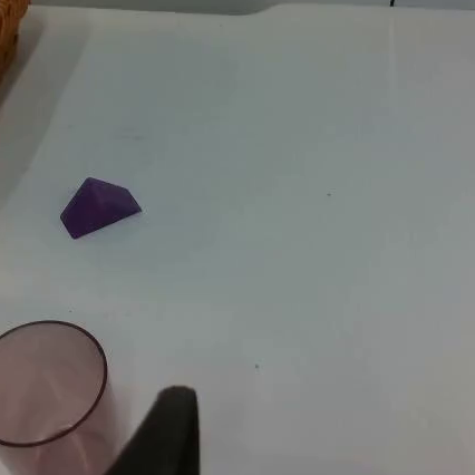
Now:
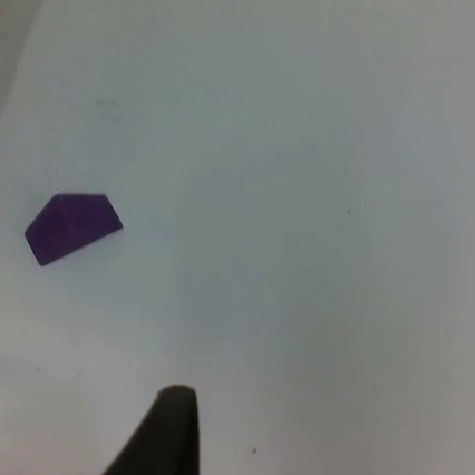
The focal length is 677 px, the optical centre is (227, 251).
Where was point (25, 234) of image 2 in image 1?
[60, 217]
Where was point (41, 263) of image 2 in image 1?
[74, 237]
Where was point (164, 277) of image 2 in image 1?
[177, 244]
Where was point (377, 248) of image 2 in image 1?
[355, 221]
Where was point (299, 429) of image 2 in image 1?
[296, 350]
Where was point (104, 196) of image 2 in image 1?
[126, 189]
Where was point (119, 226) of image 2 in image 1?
[139, 210]
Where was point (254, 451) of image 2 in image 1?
[258, 366]
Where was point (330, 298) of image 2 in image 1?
[318, 256]
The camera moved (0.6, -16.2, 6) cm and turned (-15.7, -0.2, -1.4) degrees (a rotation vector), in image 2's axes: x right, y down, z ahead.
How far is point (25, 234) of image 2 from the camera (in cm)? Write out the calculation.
Same point in image 1: (60, 217)
Lens distortion: small
Without the rotation = (60, 217) rotated by (15.7, 0.2, 1.4) degrees = (57, 19)
Parallax in y = 19 - 234 = -215 px
Pixels from centre = 19 - 251 = -232 px
Depth = (focal length * move down - pixels from centre * move ahead) / parallax = (677 * (-16.2) - (-232) * 6) / (-215) = (-10967.4 - (-1392)) / (-215) = -9575.4 / (-215) = 44.5 cm
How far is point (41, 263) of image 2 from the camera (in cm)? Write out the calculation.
Same point in image 1: (74, 237)
Lens distortion: small
Without the rotation = (74, 237) rotated by (15.7, 0.2, 1.4) degrees = (72, 42)
Parallax in y = 42 - 263 = -221 px
Pixels from centre = 42 - 251 = -209 px
Depth = (focal length * move down - pixels from centre * move ahead) / parallax = (677 * (-16.2) - (-209) * 6) / (-221) = (-10967.4 - (-1254)) / (-221) = -9713.4 / (-221) = 44.0 cm
